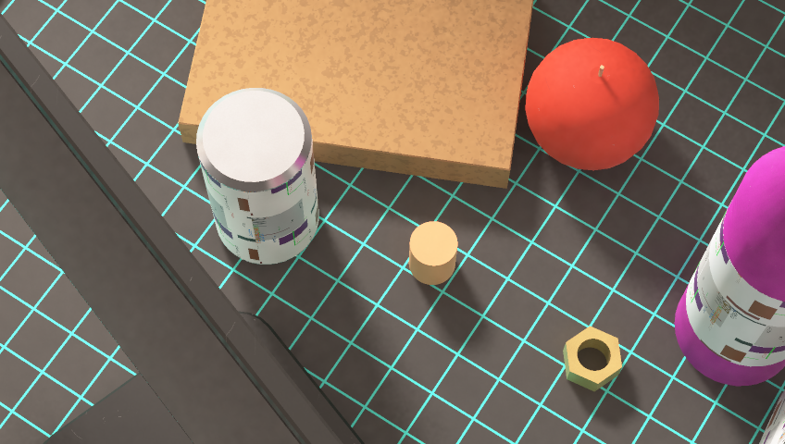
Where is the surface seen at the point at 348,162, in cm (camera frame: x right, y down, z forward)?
(-2.8, -3.9, 101.2)

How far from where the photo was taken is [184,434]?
0.937 meters

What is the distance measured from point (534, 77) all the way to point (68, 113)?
21.67 inches

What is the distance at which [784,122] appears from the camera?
1.032m

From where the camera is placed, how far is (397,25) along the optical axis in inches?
40.37

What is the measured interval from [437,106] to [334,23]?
9.0cm

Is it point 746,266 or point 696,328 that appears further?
point 696,328

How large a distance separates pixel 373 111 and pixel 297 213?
0.342 feet

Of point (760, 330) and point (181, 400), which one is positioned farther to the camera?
point (760, 330)

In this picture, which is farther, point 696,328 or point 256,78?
point 256,78

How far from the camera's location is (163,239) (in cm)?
45.2

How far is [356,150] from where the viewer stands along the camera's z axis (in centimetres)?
99.3

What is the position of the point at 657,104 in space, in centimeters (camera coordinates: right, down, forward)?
(16.6, -7.3, 97.8)

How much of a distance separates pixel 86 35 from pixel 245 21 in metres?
0.114

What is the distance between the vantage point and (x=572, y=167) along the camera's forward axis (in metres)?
1.018

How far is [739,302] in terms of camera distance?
2.798ft

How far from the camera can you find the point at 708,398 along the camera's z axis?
95.9 centimetres
